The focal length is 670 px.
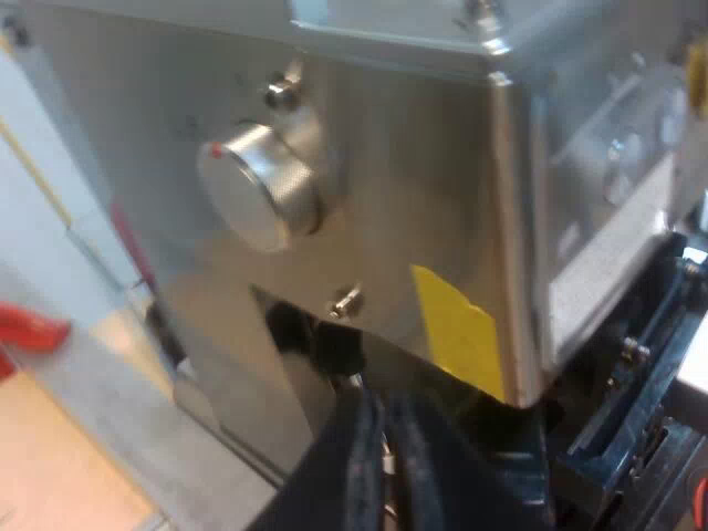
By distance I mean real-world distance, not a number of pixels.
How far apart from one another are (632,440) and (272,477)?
21.6 centimetres

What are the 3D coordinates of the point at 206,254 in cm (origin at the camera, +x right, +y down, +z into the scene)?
(-6.3, -1.1, 27.0)

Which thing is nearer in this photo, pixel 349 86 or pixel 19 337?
pixel 349 86

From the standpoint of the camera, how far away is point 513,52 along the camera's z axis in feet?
0.412

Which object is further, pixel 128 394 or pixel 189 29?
pixel 128 394

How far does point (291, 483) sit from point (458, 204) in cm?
8.4

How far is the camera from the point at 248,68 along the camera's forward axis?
174 millimetres

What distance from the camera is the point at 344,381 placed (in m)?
0.301

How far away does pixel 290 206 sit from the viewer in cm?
18.3

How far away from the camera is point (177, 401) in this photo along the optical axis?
1.511ft

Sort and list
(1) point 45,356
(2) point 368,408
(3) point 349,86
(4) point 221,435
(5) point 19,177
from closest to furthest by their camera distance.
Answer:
(2) point 368,408
(3) point 349,86
(4) point 221,435
(1) point 45,356
(5) point 19,177

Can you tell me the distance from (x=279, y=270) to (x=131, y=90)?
7.8cm

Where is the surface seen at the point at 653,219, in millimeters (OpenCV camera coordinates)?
(86, -19, 201)

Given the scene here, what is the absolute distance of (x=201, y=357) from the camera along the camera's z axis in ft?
1.194

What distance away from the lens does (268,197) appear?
17.9cm

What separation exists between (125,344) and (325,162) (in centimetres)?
43.2

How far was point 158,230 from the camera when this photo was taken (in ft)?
0.949

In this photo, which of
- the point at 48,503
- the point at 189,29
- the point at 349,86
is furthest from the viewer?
the point at 48,503

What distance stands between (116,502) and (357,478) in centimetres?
43.3

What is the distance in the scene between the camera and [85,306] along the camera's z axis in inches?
23.80

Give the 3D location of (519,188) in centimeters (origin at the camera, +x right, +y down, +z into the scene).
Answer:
(3.3, -2.0, 14.0)

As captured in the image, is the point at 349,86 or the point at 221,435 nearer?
the point at 349,86

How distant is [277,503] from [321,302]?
146mm
